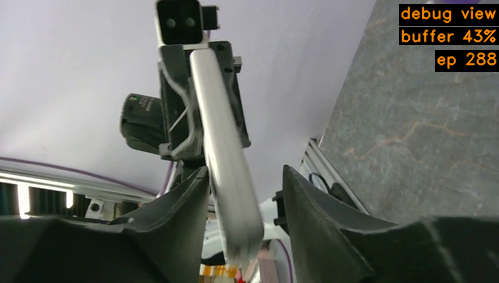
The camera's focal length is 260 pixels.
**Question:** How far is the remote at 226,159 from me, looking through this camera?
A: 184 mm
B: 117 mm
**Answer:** B

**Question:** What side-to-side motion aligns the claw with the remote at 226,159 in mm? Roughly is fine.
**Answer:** 8 mm left.

